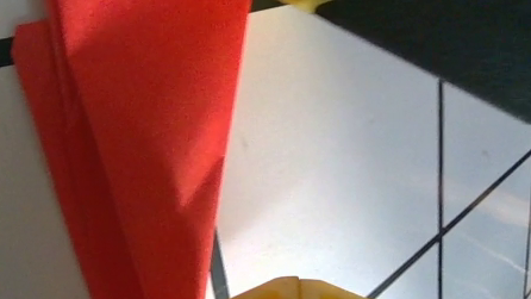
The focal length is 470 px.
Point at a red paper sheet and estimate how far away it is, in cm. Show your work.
Pixel: (131, 66)
Edge pixels: (28, 94), (233, 98)
Apparent size = √((233 - 28)² + (98 - 94)²) = 205 px
True size ≈ 3.8 cm
Depth = focal length × true size / apparent size = 470 × 3.8 / 205 = 8.7 cm
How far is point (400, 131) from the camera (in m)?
0.151
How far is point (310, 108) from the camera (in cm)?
11.9
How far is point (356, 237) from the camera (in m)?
0.144
